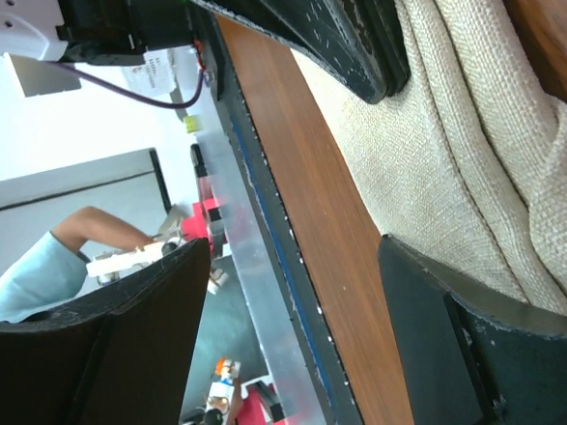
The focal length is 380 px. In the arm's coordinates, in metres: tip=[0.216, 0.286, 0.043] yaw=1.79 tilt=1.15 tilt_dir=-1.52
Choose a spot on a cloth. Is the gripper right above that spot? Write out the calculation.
Cloth: pixel (471, 166)
Where the gripper would land: (368, 220)
Error right in the picture ≈ 0.043 m
Error up in the picture ≈ 0.058 m
Picture right, in the arm's axes = (cos(yaw), sin(yaw)) = (cos(1.79), sin(1.79)) = (-0.217, 0.976)
Picture up, in the arm's axes = (-sin(yaw), cos(yaw)) = (-0.976, -0.217)
Move = error right × picture right + error up × picture up = 0.043 × (-0.217, 0.976) + 0.058 × (-0.976, -0.217) = (-0.066, 0.029) m
Target = tip + move = (0.216, 0.286) + (-0.066, 0.029) = (0.150, 0.315) m
Distance to move = √((-0.066)² + 0.029²) = 0.072 m
Lined up (within 0.02 m)? 0.072 ≥ 0.02, so no
